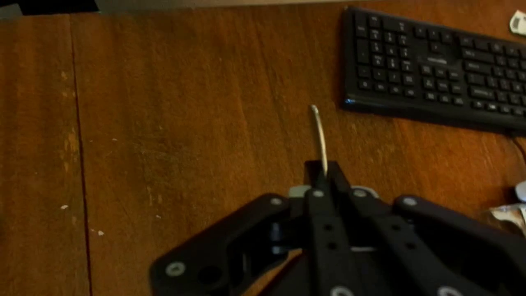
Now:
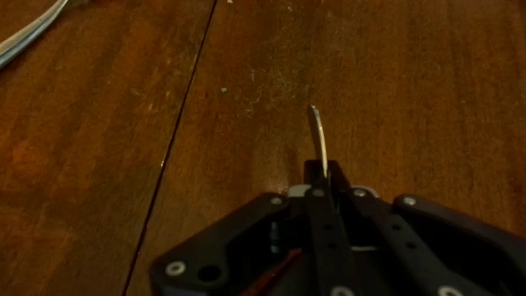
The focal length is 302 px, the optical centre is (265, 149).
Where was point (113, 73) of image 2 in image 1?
out of view
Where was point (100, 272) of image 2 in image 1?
out of view
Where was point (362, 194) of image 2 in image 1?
on the gripper
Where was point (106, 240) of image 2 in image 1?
out of view
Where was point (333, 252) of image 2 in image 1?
on the gripper
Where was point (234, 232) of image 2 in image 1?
on the gripper
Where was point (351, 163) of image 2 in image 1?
out of view
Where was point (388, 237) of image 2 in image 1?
on the gripper
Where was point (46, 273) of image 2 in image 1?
out of view
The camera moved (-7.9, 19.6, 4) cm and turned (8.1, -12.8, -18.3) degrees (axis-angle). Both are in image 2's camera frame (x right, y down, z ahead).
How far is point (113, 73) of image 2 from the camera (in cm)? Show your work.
Match in image 1: out of view, so can't triangulate
Depth by eye ≈ 21.4 cm
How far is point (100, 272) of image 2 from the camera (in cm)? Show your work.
Match in image 1: out of view, so can't triangulate
Depth by eye ≈ 16.7 cm
